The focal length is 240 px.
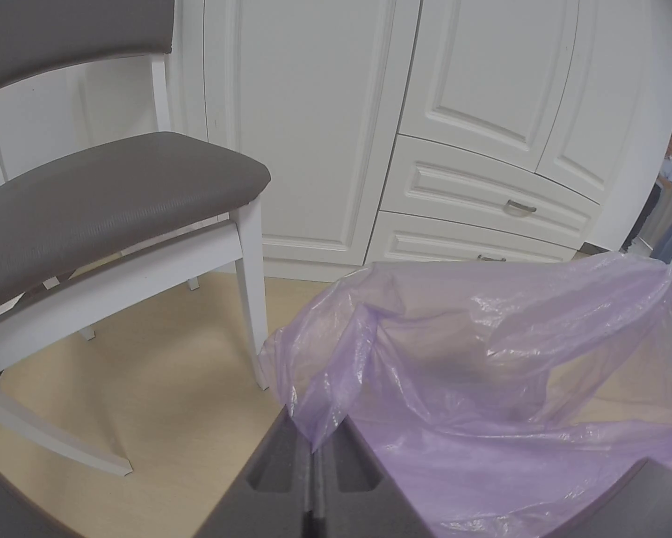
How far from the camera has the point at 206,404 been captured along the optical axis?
1.322 ft

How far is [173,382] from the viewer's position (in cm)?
41.8

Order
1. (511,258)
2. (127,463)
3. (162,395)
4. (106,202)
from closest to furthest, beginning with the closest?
(106,202), (127,463), (162,395), (511,258)

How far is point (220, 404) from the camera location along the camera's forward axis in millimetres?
411

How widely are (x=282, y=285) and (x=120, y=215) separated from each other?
0.59 meters

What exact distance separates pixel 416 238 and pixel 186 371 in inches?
25.63

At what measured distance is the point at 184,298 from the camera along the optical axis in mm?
597

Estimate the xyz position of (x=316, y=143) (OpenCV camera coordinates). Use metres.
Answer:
(-0.037, -0.263, 0.473)

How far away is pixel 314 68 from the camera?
37.6cm

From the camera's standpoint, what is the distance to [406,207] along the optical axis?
0.58 metres

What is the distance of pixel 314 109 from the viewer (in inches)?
16.83

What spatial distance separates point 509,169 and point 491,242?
0.722 feet

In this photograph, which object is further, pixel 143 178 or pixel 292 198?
pixel 292 198

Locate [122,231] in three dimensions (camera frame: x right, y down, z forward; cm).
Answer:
(-13.8, -2.6, 12.1)

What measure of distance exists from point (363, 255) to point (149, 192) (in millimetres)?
570

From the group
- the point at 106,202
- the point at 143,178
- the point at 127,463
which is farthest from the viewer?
the point at 127,463

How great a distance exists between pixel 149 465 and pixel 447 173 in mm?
865

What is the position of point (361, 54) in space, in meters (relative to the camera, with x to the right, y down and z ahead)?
(0.057, -0.398, 0.363)

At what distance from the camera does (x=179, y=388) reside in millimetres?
411

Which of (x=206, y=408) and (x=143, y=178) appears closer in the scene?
(x=143, y=178)

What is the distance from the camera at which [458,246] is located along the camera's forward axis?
65.7cm

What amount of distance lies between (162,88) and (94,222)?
410 mm
